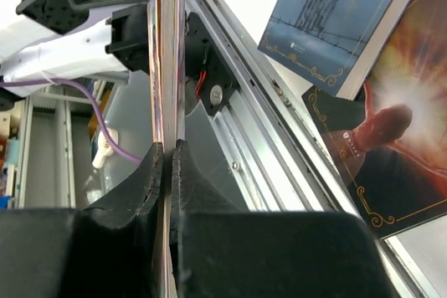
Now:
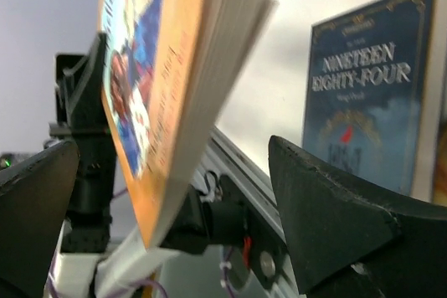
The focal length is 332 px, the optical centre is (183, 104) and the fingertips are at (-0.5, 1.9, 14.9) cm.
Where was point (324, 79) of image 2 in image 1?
out of view
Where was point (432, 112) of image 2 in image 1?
out of view
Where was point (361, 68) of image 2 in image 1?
out of view
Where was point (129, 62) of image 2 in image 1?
out of view
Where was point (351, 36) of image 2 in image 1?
out of view
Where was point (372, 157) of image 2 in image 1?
[346, 7]
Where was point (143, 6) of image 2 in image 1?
out of view
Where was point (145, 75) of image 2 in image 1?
out of view
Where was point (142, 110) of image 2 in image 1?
out of view
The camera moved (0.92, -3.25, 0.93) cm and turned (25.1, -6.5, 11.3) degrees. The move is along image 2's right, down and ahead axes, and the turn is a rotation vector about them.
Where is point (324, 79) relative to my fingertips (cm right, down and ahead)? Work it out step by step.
In image 1: out of view, so can't triangulate
Estimated depth ≈ 34.8 cm
Right of the camera = (x - centre x) · depth / focal length = (324 - 183) · 34.8 / 332 = 14.8 cm
Down from the camera = (y - centre y) · depth / focal length = (79 - 104) · 34.8 / 332 = -2.6 cm
From the fingertips = (right, down, depth) - fingertips = (14.8, -2.6, 34.8) - (-0.5, 1.9, 14.9) = (15.3, -4.5, 19.9) cm
Between the fingers? no
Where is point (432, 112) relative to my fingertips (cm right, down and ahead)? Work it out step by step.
In image 1: out of view, so can't triangulate
Estimated depth ≈ 23.8 cm
Right of the camera ≈ 18.2 cm
Down from the camera ≈ 0.6 cm
From the fingertips = (right, down, depth) - fingertips = (18.2, 0.6, 23.8) - (-0.5, 1.9, 14.9) = (18.7, -1.3, 8.9) cm
Between the fingers? no
